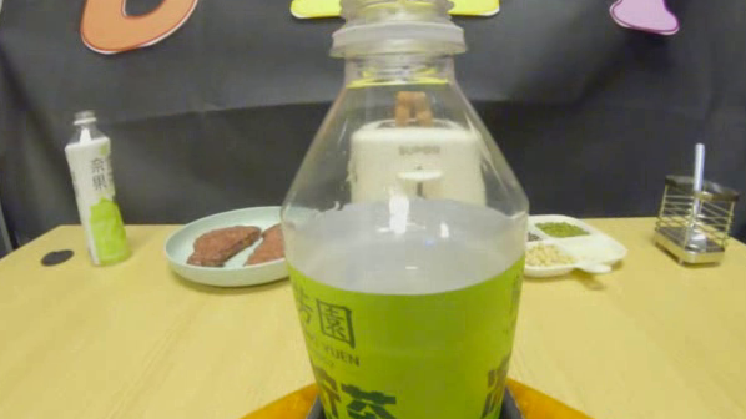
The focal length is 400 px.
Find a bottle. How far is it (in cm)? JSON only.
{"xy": [408, 200], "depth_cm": 8.5}
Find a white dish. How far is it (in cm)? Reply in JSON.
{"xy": [236, 274], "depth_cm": 35.0}
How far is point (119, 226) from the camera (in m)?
0.397
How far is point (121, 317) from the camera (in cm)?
29.0
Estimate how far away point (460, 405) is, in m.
0.096
